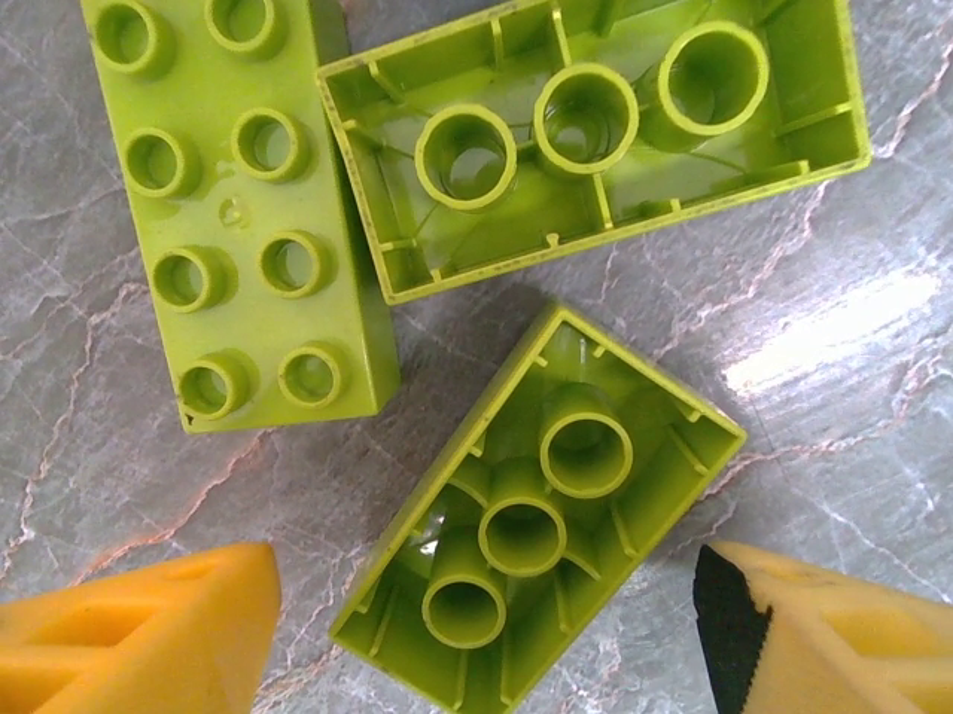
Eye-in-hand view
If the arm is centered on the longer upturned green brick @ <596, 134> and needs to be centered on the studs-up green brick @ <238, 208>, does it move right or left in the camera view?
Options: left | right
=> left
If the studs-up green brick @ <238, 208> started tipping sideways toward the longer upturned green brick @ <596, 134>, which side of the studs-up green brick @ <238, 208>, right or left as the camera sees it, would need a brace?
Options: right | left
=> right
